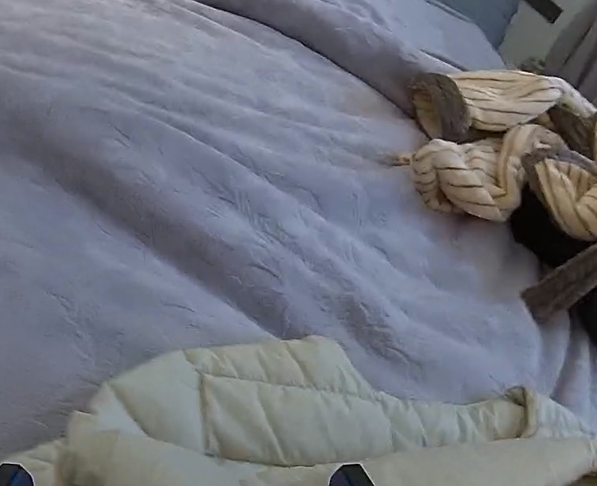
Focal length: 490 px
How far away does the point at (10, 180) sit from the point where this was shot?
11.2 in.
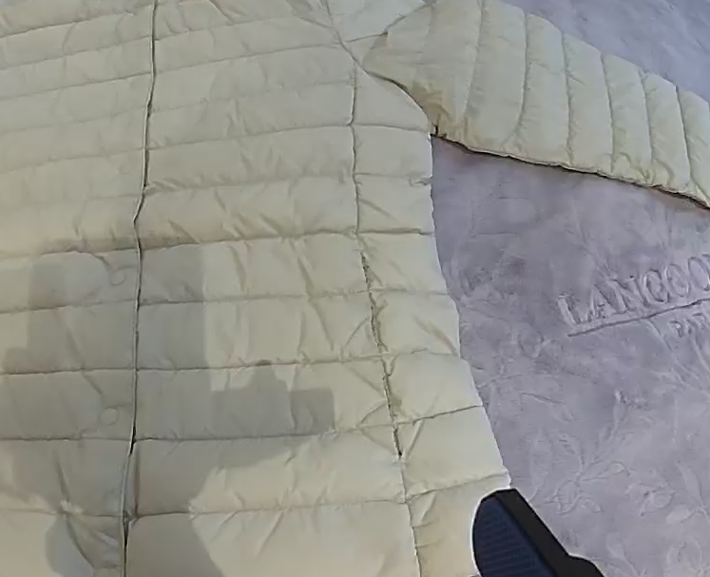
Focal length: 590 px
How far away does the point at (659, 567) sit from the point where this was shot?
10.8 in.
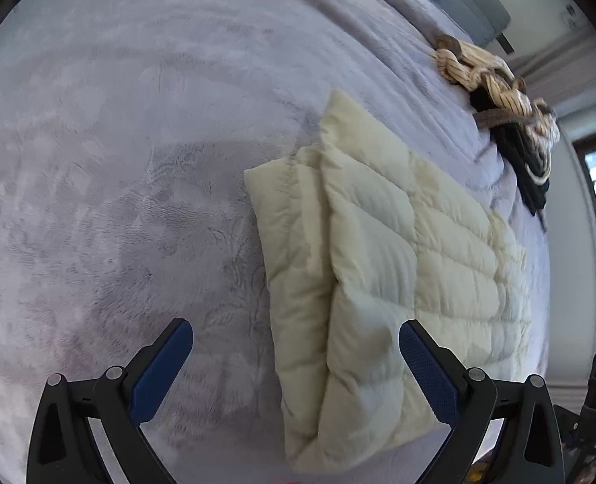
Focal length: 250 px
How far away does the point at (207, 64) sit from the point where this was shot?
7.0 in.
